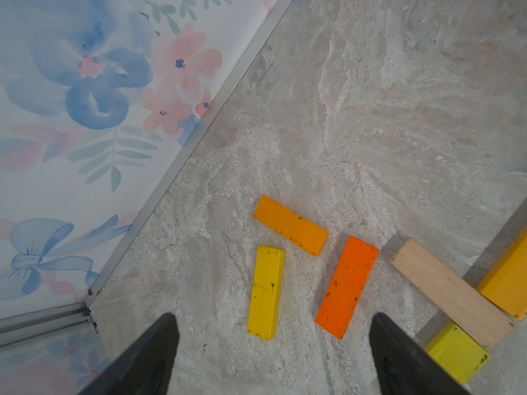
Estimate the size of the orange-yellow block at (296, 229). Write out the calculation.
Real span ≈ 8.5 cm
Endpoints: (257, 207), (323, 245)
Apparent span = √((323 - 257)² + (245 - 207)²) = 76 px
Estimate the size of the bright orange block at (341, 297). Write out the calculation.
Real span ≈ 8.8 cm
Endpoints: (328, 331), (364, 242)
Apparent span = √((364 - 328)² + (331 - 242)²) = 96 px
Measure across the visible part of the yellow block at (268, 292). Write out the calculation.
Real span ≈ 3.2 cm
Endpoints: (252, 291), (279, 294)
Apparent span = √((279 - 252)² + (294 - 291)²) = 27 px
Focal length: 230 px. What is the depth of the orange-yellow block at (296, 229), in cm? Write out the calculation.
Distance = focal length × real span / apparent span = 230 × 8.5 / 76 = 25.7 cm
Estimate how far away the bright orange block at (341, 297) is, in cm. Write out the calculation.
Distance = focal length × real span / apparent span = 230 × 8.8 / 96 = 21.1 cm
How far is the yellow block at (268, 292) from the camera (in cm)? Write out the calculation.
Distance = focal length × real span / apparent span = 230 × 3.2 / 27 = 27.3 cm
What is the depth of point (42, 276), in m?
0.35
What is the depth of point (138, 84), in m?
0.29
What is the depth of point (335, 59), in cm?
28.1
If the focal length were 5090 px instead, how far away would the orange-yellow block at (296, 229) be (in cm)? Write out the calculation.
Distance = focal length × real span / apparent span = 5090 × 8.5 / 76 = 569.3 cm
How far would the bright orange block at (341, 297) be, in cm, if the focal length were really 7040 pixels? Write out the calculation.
Distance = focal length × real span / apparent span = 7040 × 8.8 / 96 = 645.3 cm
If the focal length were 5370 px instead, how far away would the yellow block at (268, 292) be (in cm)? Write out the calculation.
Distance = focal length × real span / apparent span = 5370 × 3.2 / 27 = 636.4 cm
